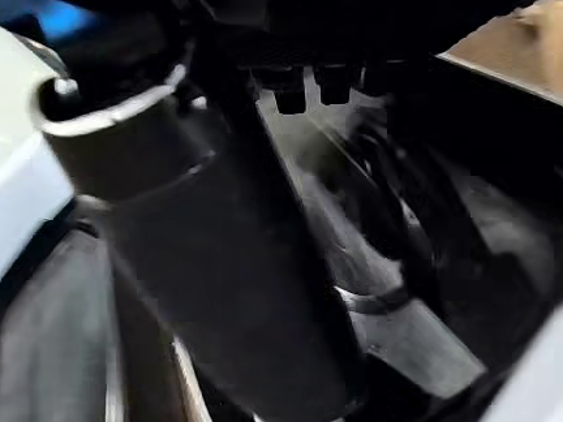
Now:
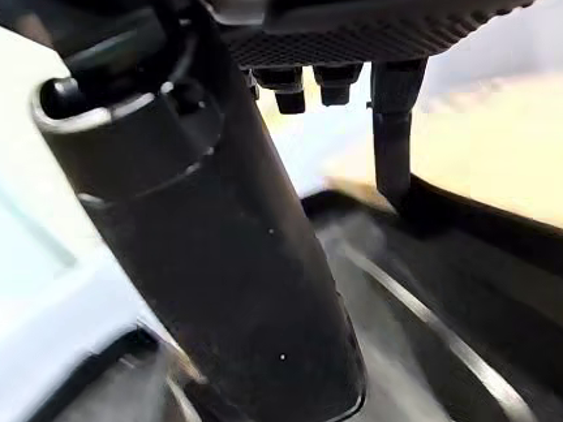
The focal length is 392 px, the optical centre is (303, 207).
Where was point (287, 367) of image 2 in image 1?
on the gripper
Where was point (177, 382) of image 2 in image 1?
hidden
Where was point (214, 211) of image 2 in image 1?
on the gripper
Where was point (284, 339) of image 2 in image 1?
on the gripper
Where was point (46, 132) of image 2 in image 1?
on the gripper
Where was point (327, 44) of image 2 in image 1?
on the gripper
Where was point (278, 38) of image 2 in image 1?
on the gripper
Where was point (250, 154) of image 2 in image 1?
on the gripper
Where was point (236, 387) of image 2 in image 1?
on the gripper
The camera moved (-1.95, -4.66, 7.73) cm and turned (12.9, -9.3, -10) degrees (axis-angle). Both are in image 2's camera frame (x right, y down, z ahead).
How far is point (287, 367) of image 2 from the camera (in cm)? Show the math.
In image 1: it moves with the camera, so can't triangulate
Depth ≈ 8.1 cm
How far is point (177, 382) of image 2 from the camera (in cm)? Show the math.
In image 1: hidden, so can't triangulate
Depth ≈ 18.5 cm
